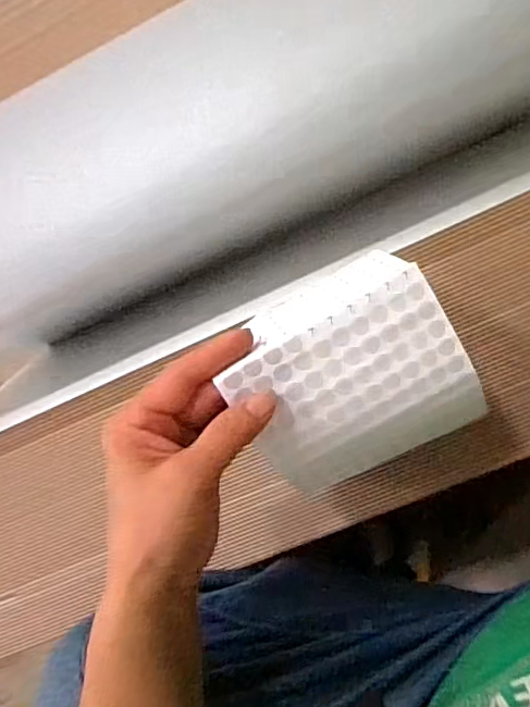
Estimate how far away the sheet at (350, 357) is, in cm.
35.9
